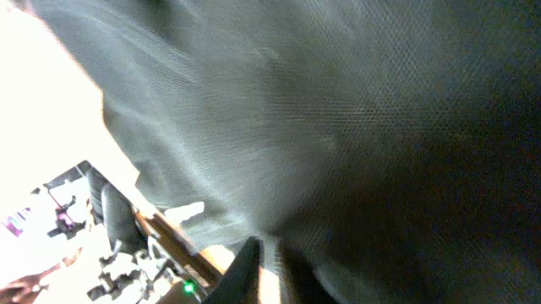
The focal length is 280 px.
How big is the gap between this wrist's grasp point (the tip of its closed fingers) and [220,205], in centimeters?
7.9

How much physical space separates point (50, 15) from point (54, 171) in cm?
72.4

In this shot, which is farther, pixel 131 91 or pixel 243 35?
pixel 131 91

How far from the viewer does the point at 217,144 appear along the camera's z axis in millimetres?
112

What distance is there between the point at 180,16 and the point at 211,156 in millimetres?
56

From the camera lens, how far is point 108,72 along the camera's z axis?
0.148 m

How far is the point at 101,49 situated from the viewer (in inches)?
5.37

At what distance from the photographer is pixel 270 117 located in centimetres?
9.0

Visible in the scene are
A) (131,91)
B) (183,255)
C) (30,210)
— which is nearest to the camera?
(131,91)

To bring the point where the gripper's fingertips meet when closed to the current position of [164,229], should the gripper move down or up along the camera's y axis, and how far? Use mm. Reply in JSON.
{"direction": "down", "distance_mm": 86}

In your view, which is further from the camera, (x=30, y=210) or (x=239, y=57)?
(x=30, y=210)

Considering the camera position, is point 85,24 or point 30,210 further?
point 30,210

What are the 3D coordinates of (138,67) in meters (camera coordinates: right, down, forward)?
(-0.058, -0.037, 0.122)

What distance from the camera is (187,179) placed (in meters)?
0.175

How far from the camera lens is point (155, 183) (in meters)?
0.204

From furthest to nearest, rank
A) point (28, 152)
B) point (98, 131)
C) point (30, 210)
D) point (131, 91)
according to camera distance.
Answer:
point (30, 210) → point (28, 152) → point (98, 131) → point (131, 91)

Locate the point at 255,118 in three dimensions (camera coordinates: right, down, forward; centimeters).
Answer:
(-0.4, -1.1, 9.3)

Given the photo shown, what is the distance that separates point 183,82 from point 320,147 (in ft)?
0.189

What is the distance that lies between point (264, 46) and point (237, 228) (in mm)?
119

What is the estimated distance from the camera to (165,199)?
0.200 metres

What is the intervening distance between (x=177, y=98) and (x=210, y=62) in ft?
0.085

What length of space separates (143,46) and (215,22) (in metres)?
0.038

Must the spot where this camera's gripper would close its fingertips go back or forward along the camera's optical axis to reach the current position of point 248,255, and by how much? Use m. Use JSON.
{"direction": "back", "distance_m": 0.019}

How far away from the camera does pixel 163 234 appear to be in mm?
416

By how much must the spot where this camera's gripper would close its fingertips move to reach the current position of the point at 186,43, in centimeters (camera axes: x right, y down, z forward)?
(-2.9, -7.3, 0.2)

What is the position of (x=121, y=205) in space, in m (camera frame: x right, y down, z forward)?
(-0.854, 0.319, 1.585)

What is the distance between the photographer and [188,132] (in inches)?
4.78
